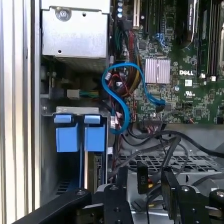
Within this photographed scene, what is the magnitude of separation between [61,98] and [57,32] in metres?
0.07

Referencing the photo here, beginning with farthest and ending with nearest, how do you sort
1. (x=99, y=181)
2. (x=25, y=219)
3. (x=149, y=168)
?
(x=149, y=168) > (x=99, y=181) > (x=25, y=219)

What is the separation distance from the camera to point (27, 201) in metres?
0.37

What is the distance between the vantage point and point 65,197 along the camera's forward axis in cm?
10.4

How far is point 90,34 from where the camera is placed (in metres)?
0.20

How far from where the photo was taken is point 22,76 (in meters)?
0.36

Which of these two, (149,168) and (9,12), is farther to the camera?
(9,12)

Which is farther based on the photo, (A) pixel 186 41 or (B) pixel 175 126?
(B) pixel 175 126

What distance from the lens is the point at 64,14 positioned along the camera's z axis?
0.20m

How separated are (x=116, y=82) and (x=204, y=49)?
0.17 meters

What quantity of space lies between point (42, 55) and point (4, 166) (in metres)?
0.26

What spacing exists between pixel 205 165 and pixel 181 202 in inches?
10.03

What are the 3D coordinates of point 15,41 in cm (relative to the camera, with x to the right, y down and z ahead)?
(-16.4, -12.2, 35.4)

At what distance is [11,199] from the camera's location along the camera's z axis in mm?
370

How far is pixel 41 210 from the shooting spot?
0.09 m

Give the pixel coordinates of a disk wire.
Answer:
[142,176]

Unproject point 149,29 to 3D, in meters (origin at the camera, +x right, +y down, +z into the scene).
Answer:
(0.064, -0.142, 0.339)

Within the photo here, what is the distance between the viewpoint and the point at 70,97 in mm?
262
